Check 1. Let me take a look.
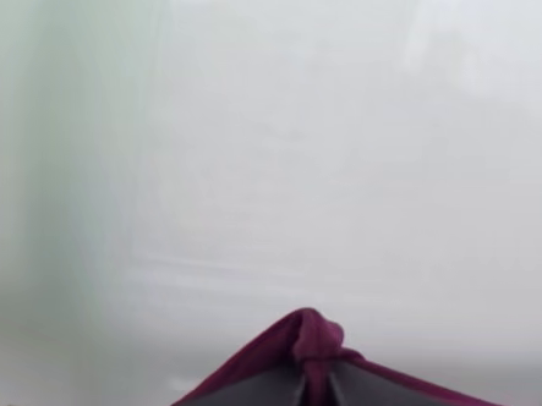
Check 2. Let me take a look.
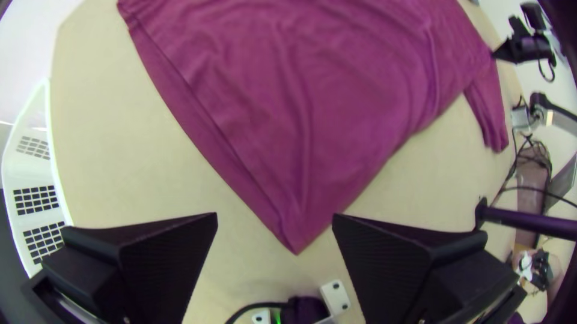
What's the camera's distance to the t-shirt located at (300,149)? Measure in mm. Around 205 millimeters.
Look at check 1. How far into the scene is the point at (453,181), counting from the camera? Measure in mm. The depth is 482 millimeters.
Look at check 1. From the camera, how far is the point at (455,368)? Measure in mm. That's 618 millimeters.
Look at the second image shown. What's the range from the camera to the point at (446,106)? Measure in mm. Roughly 218 millimeters.
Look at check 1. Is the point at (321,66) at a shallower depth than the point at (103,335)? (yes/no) Yes.
